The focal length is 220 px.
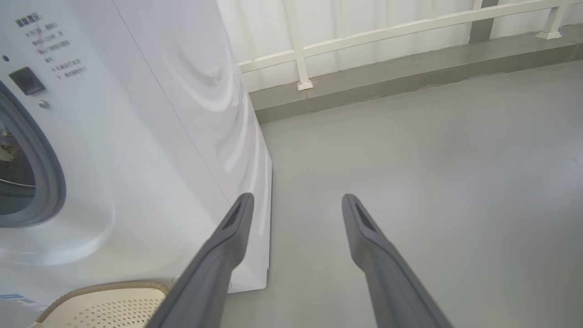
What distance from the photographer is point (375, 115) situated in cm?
91.8

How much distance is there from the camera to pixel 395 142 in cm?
75.6

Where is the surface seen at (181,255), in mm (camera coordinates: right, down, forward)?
(-174, 120, 358)

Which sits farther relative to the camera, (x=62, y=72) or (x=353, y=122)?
(x=353, y=122)

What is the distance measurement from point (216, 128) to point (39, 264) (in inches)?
15.30

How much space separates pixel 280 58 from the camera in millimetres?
1033

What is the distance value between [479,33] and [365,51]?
592mm

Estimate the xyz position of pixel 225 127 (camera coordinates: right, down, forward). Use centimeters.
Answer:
(-11.6, -9.9, 41.0)

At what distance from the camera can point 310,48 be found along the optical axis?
101.7 cm

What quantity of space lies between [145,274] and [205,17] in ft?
1.590

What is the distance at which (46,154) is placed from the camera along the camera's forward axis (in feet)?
0.813

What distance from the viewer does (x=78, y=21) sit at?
0.156 m

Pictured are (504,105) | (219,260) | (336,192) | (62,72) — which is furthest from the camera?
(504,105)

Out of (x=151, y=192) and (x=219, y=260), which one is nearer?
(x=219, y=260)

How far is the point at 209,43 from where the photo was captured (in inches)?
16.19

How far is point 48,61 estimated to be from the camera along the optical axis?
16.9 cm

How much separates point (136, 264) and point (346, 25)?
117.4 centimetres

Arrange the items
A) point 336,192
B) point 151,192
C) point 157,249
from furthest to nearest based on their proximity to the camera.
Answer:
point 336,192 → point 157,249 → point 151,192

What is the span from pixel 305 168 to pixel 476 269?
510 mm

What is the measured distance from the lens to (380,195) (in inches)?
23.86

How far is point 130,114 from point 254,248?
12.10 inches

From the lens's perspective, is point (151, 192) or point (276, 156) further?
point (276, 156)

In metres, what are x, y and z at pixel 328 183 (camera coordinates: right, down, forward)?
(0.120, 0.008, 0.686)
